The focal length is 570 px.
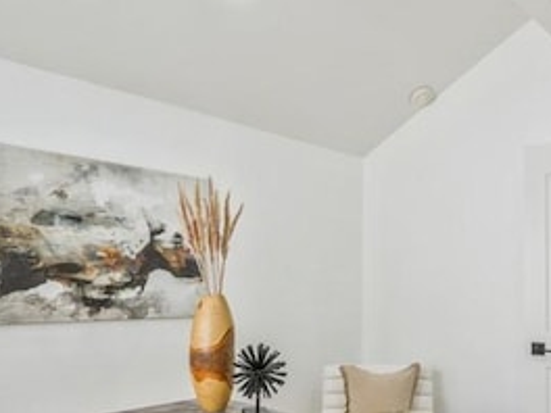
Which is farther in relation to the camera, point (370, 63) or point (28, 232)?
point (370, 63)

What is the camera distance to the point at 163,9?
2.69m

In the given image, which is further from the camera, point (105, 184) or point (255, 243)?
point (255, 243)

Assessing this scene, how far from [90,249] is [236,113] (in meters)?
1.15

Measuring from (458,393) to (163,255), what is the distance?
1.96 metres

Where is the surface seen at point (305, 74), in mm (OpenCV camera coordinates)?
(189, -704, 3275)

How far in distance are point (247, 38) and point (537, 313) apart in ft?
6.78

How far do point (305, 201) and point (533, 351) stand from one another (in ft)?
5.55

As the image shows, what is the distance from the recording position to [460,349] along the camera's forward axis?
11.1ft

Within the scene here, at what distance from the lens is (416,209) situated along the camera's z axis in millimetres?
3770

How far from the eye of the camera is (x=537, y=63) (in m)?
3.18

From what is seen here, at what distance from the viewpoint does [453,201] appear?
353 centimetres

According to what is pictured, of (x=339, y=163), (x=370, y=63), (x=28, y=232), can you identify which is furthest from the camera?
(x=339, y=163)

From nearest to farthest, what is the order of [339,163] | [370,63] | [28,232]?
[28,232] → [370,63] → [339,163]

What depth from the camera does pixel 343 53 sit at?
10.5 feet

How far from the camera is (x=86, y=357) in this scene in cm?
274

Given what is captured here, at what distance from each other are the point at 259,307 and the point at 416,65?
170 centimetres

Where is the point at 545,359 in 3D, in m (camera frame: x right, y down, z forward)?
(1.47, 0.83, 2.84)

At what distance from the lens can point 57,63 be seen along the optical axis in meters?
2.79

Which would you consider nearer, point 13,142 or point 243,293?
point 13,142

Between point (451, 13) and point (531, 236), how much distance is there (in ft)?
4.11

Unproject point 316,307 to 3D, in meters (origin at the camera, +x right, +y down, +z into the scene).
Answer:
(0.28, 0.68, 3.72)

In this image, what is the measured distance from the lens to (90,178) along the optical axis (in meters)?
2.83
